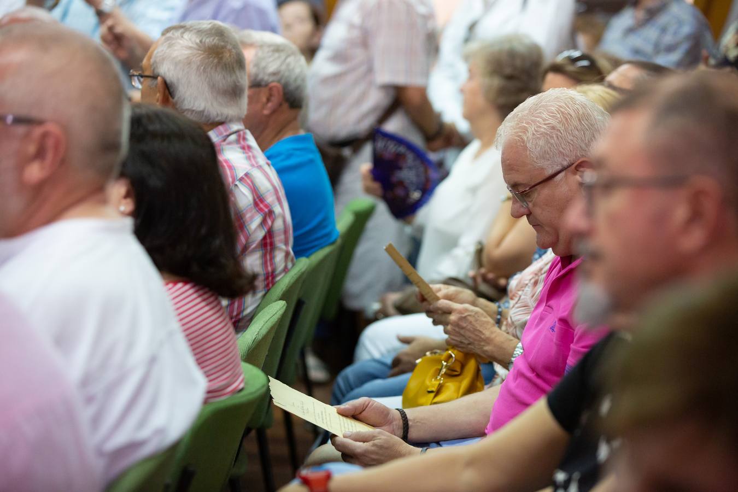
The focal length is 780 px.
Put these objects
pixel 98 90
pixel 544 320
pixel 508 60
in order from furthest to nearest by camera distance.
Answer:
1. pixel 508 60
2. pixel 544 320
3. pixel 98 90

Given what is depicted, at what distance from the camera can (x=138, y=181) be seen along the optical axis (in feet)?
4.82

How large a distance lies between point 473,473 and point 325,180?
171 centimetres

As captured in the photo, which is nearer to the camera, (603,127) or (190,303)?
(190,303)

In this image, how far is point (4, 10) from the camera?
3254mm

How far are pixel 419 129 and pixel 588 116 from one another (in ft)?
7.81

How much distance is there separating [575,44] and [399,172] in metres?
1.58

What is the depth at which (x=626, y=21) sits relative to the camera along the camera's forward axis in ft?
14.6

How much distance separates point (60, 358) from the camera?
3.44 feet

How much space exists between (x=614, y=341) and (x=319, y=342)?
10.7 feet

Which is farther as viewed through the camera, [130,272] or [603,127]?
[603,127]

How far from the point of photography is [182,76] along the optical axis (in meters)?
2.23

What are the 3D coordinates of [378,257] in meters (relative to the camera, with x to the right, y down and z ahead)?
(0.05, 0.06, 4.06)

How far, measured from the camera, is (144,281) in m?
1.18

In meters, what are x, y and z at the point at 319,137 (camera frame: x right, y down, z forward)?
(-0.27, -0.58, 4.20)

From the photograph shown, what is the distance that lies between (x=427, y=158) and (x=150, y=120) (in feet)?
6.56

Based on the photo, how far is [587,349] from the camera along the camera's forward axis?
1515 millimetres

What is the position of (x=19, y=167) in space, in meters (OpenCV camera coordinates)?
(-0.54, -0.12, 1.22)

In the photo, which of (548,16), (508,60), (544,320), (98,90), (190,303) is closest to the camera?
(98,90)

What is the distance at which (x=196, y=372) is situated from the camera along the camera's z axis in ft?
4.11

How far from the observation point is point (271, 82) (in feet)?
9.22

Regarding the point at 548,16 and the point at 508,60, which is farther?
the point at 548,16

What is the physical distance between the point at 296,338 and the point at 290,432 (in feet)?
1.49
